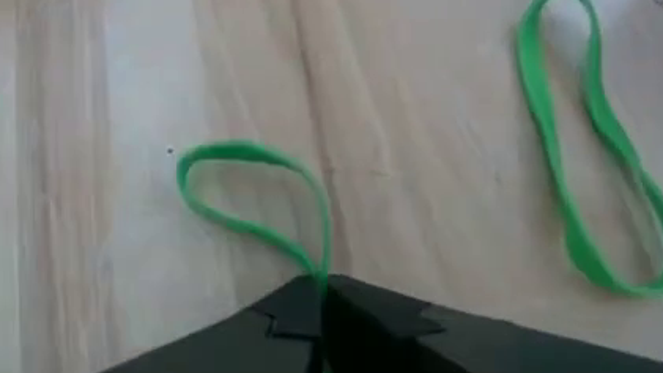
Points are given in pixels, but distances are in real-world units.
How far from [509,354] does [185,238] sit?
0.242ft

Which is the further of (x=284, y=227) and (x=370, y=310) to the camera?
(x=284, y=227)

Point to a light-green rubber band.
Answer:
(249, 194)

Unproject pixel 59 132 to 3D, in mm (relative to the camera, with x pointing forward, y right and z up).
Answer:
(113, -64, 13)

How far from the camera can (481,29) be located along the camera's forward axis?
135 millimetres

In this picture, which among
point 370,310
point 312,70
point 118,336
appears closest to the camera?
point 370,310

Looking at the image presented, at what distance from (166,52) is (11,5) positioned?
0.138ft

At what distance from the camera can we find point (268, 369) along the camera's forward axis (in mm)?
50

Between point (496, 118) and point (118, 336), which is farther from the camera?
point (496, 118)

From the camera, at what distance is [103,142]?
114 millimetres

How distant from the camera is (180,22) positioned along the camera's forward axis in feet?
0.41

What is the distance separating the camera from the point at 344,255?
0.371 feet

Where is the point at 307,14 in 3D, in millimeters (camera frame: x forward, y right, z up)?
(131, -6, 43)

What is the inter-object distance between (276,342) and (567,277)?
0.266 feet

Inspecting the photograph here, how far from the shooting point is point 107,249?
107 mm

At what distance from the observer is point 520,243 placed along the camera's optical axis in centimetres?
11.9

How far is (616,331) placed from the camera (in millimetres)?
115

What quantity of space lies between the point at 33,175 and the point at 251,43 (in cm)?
6.1
